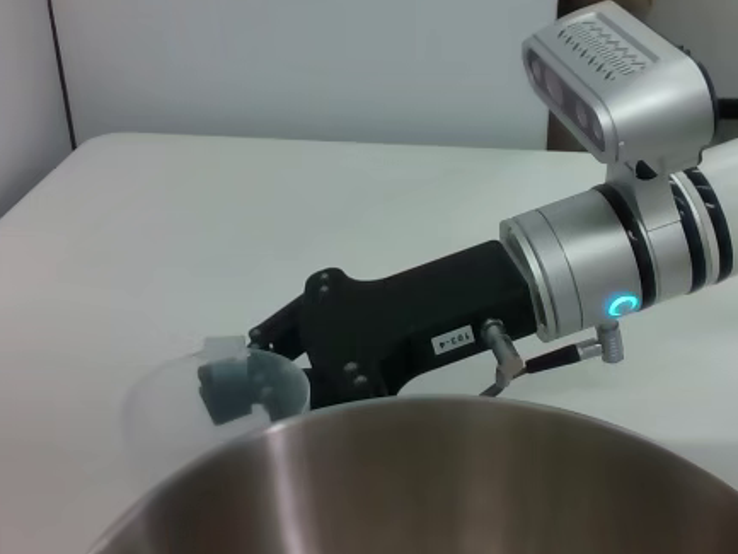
What depth would a depth sensor at the camera report for point (x=484, y=416)? Reply in plain English.
Point (x=484, y=416) appears at a camera distance of 35.5 cm.
Depth comparison between point (x=438, y=449) and point (x=469, y=94): which is farther? Reply in plain English.
Given point (x=438, y=449) and point (x=469, y=94), the farther one from the lens is point (x=469, y=94).
How far apart are point (x=633, y=195) and point (x=484, y=416) in real space, point to point? Reply in plain English.
A string stretched from point (x=633, y=195) to point (x=484, y=416) would measure 11.2 cm.
Has point (x=662, y=176) got more than 86 cm of space between it and the camera?
nope
Now find how far point (x=438, y=449) is from point (x=662, y=176). Reply in plain English.
The actual distance between point (x=662, y=176) and point (x=438, y=449) is close to 13.5 cm.
